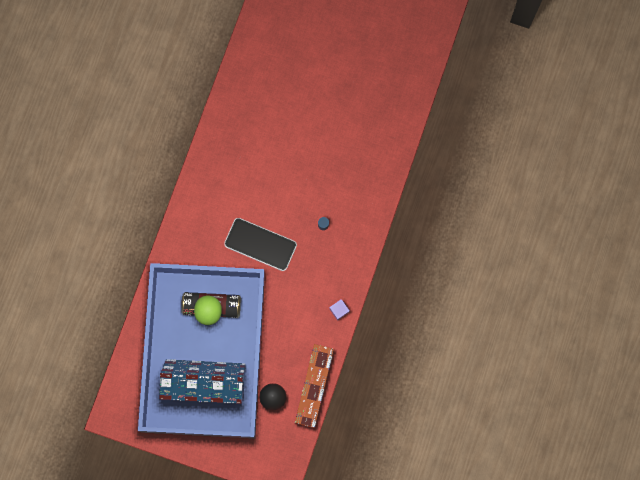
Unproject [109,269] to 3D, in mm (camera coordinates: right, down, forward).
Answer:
(-590, 83, 4126)

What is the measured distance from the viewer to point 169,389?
3.271 meters

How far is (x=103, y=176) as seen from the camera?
4174 mm

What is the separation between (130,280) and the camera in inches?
162.23

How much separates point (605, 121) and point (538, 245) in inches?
16.30

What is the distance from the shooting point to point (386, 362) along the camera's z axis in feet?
13.402

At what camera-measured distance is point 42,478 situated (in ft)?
13.184

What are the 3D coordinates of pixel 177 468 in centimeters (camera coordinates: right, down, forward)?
(-39.0, 62.5, 402.7)

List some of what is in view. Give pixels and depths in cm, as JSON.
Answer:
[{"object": "ball", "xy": [272, 397], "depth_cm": 331.6}, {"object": "phone", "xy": [260, 244], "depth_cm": 343.5}]

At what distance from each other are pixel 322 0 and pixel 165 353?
92.9cm

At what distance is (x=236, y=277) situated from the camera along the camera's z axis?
342.5 cm

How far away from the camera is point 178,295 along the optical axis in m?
3.416

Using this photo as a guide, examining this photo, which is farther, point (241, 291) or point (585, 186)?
point (585, 186)

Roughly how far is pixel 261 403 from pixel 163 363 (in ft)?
0.816

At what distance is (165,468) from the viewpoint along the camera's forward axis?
13.210ft

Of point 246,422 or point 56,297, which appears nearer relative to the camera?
point 246,422

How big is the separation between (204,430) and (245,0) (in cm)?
104.1
